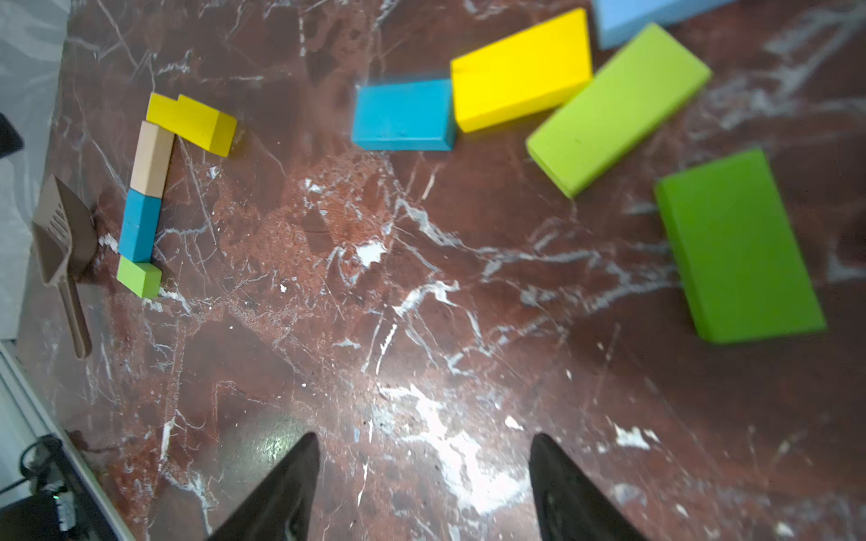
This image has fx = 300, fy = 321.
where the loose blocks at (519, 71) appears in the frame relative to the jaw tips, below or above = above
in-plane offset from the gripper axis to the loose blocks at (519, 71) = 4.4 centimeters to the right, 10.3 centimeters up
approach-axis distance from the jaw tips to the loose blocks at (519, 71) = 10.5 centimeters
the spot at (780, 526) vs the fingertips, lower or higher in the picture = lower
